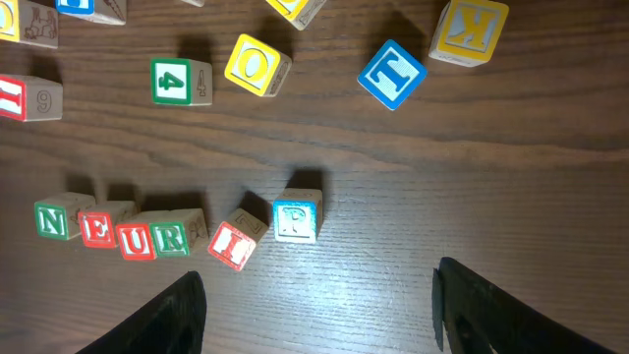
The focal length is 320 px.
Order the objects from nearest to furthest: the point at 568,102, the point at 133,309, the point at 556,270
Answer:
the point at 568,102 → the point at 556,270 → the point at 133,309

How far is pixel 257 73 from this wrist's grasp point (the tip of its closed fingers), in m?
0.149

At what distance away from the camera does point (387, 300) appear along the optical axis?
25.3 cm

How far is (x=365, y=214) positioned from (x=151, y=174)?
17.9cm

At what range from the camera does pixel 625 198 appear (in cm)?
20.5

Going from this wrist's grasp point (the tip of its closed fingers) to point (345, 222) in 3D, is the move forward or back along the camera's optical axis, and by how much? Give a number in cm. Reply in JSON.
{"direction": "forward", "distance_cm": 15.0}

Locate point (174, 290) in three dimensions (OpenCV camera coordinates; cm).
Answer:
(-3.4, 2.9, 8.0)

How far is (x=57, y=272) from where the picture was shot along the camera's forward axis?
12.30 inches

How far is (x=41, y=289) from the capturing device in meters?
0.322

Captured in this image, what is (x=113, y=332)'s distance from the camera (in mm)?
63

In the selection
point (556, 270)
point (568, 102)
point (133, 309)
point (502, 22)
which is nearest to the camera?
point (502, 22)

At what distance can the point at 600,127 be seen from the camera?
199 mm

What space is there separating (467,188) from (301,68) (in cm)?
14.4

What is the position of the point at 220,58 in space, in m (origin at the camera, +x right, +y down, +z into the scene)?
(-0.067, -0.086, 0.234)

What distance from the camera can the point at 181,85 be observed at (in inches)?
8.35

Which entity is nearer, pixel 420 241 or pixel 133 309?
pixel 420 241

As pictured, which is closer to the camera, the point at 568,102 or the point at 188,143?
the point at 568,102

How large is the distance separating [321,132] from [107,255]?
23.3 cm

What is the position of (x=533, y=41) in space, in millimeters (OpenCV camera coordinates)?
(137, -83, 195)

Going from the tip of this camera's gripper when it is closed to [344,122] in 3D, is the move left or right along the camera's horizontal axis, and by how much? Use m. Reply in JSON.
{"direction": "right", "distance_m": 0.024}

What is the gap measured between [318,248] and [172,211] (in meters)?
0.124

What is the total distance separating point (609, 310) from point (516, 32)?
20.3 centimetres

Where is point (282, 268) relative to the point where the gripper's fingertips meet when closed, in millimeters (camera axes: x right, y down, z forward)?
(-24, 43, 169)

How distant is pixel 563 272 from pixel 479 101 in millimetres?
136

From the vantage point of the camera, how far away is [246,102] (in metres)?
0.238

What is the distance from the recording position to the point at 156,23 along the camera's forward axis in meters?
0.236
